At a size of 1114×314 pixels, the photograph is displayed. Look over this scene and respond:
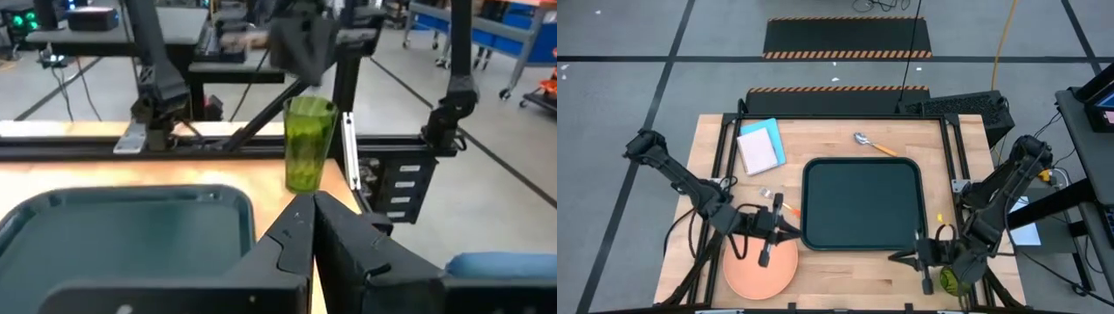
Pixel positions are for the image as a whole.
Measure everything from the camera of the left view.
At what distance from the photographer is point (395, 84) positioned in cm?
366.3

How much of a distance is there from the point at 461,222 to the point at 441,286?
1.993m

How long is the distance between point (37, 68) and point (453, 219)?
4297 millimetres

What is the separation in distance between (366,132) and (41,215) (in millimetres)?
2382

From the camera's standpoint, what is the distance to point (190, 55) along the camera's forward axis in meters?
0.982

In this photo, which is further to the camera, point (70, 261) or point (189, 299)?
point (70, 261)

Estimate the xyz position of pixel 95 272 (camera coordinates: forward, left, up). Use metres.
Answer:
(0.433, 0.236, -0.149)

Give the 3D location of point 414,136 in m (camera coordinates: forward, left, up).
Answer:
(0.785, -0.320, 0.050)

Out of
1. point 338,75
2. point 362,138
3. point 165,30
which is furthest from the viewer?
point 165,30

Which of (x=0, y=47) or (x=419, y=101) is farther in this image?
(x=0, y=47)

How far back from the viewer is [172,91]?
0.605 m

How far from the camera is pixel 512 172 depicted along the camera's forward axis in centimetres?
221.4

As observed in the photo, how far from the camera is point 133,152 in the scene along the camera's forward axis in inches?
25.59

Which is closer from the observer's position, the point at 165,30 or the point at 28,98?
the point at 165,30

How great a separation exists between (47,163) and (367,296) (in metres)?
0.733

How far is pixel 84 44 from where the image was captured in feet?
3.039

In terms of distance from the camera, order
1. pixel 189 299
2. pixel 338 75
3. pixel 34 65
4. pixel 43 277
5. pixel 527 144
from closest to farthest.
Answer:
pixel 189 299 < pixel 43 277 < pixel 338 75 < pixel 527 144 < pixel 34 65

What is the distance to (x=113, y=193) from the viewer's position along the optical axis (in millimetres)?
554

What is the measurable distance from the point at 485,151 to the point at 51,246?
2.708m

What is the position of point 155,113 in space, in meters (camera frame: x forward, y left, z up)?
(0.633, 0.232, 0.081)

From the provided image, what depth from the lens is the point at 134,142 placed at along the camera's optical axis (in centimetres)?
67.6

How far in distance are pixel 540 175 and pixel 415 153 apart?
80.13 inches

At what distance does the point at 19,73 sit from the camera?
3.506m
